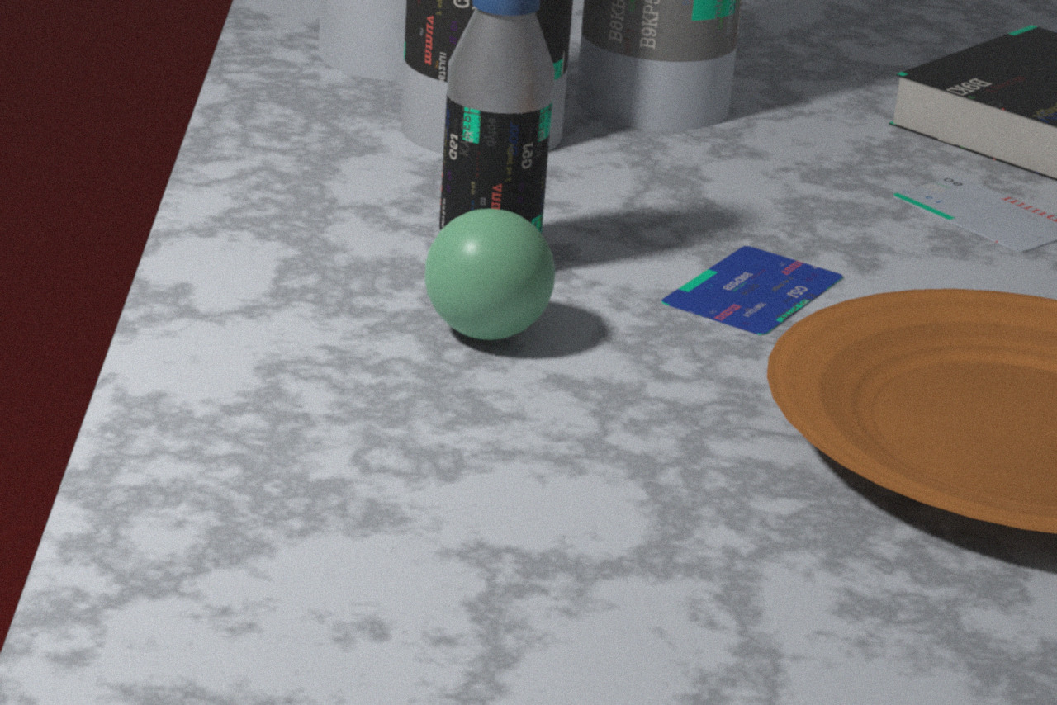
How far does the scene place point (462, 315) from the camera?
921 millimetres

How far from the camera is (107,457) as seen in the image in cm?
83.0

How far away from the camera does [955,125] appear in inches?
47.45

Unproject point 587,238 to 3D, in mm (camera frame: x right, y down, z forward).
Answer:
(29, -56, 1055)

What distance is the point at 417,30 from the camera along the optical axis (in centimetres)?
112.7

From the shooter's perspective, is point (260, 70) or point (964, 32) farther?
point (964, 32)

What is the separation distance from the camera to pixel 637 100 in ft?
3.910

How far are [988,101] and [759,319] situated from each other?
0.922 ft

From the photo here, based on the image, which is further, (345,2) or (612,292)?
(345,2)

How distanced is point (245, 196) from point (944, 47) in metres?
0.515

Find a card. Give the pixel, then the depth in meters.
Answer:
(752, 290), 1.011 meters

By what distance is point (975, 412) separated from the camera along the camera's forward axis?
0.908m

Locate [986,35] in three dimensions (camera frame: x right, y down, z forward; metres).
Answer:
(0.296, -0.205, 1.399)

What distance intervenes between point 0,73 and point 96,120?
251 millimetres

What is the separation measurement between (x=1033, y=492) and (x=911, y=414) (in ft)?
0.234

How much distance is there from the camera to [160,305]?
95.4 cm

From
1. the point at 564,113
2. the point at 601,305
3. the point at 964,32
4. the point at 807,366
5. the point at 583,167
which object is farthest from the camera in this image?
the point at 964,32

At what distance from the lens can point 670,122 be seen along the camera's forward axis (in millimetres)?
1196
